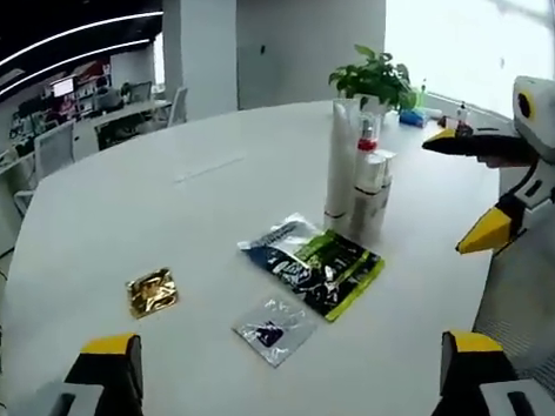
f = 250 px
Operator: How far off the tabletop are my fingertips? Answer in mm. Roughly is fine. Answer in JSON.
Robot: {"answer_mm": 109}
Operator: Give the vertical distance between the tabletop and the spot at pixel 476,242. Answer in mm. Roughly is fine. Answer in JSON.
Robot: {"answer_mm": 125}
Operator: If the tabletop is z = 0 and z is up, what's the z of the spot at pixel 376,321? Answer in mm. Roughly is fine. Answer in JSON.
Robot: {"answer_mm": 0}
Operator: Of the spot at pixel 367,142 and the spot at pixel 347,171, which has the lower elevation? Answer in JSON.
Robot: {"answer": "spot at pixel 347,171"}
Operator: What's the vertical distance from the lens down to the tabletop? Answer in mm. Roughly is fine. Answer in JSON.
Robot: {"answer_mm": 223}
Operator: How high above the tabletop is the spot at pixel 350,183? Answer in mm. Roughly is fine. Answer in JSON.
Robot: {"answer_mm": 83}
